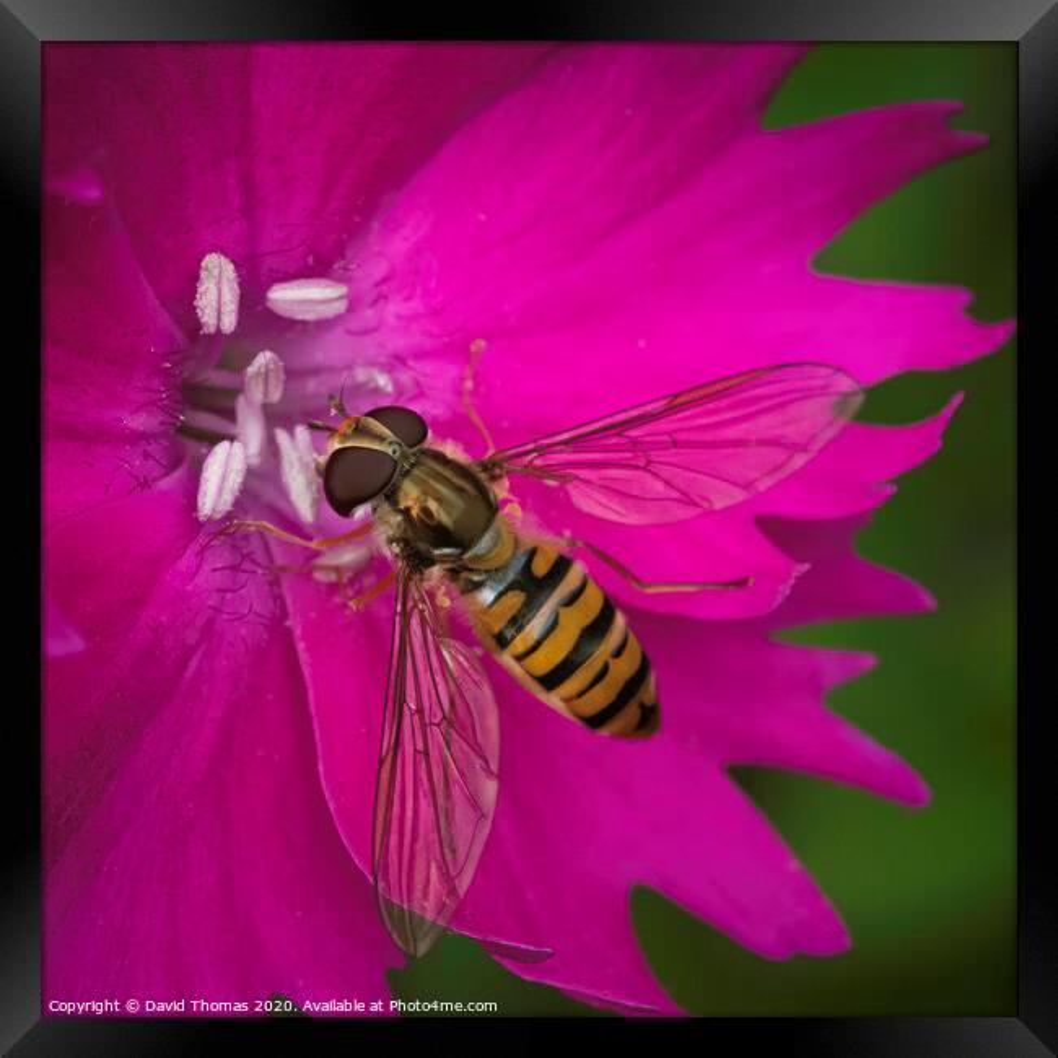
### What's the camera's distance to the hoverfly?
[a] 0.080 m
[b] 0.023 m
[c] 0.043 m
c

